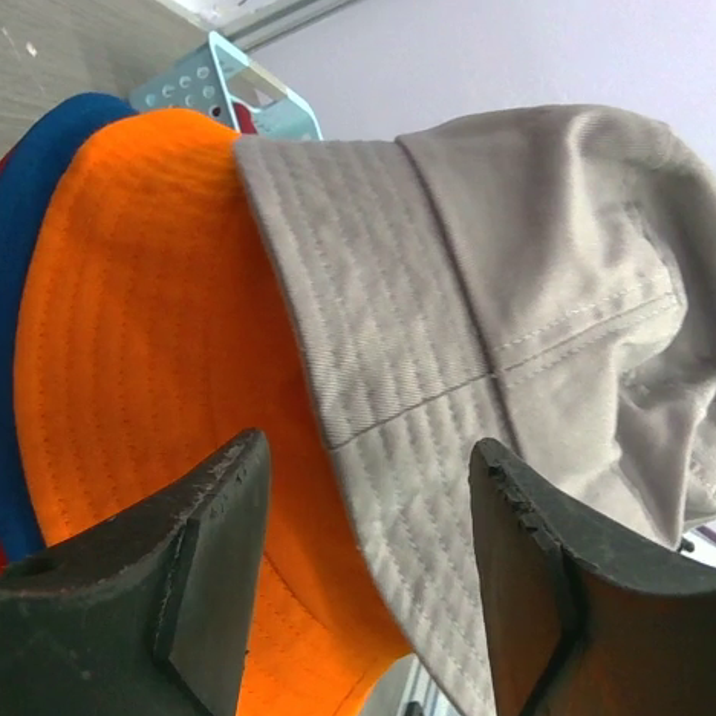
The Euclidean distance from the gripper fingertips to the orange hat at x=158, y=354 is 2.7 inches.
